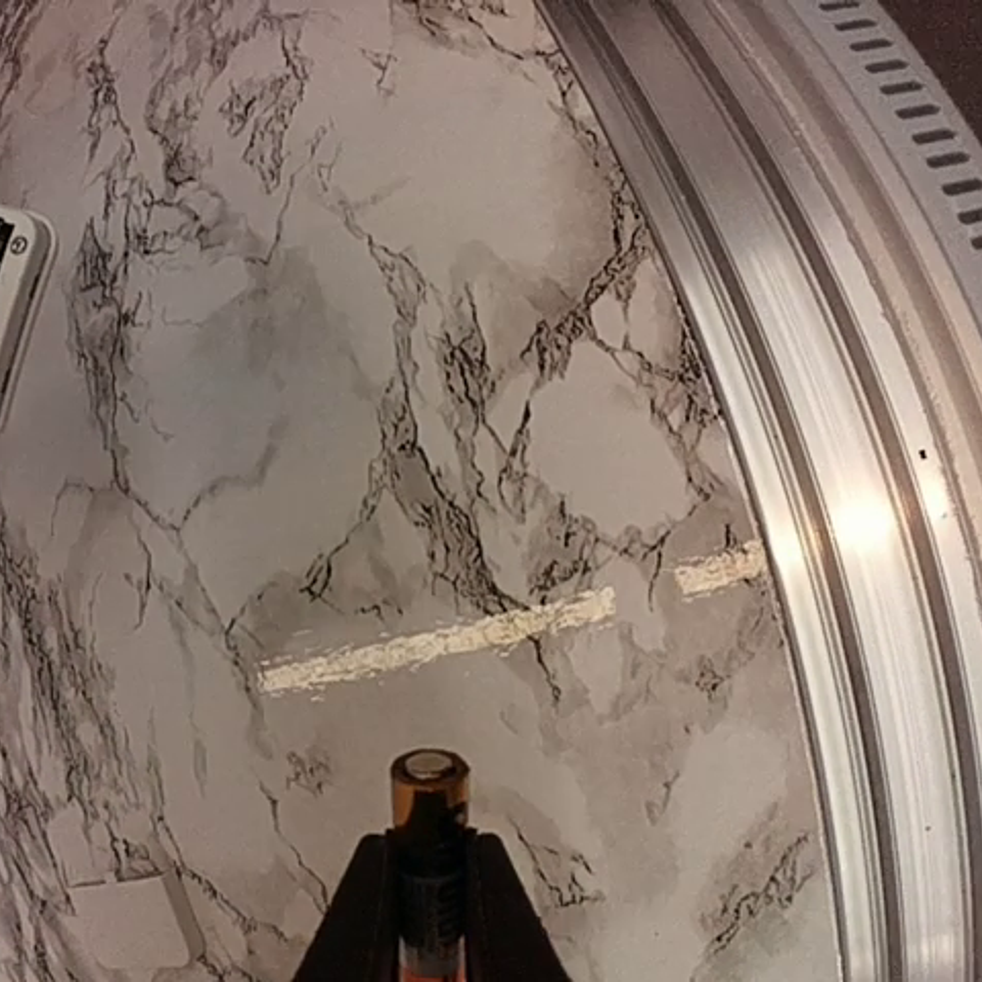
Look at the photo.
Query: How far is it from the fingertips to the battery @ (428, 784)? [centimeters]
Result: Around 1.9 cm.
